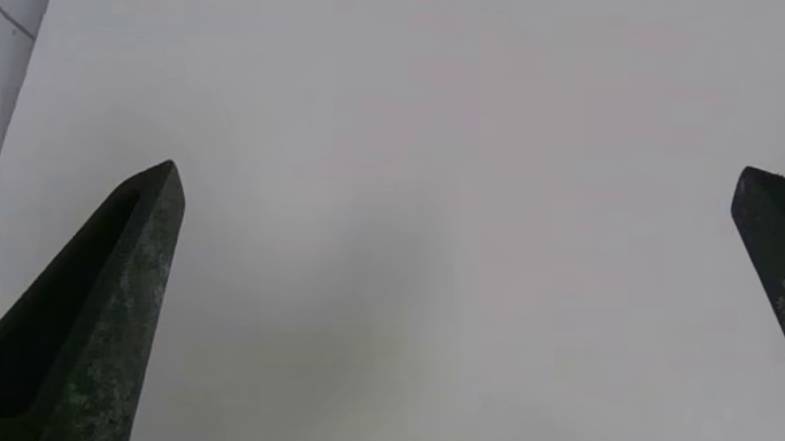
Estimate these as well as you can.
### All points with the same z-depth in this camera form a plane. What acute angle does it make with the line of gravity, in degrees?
Roughly 71 degrees

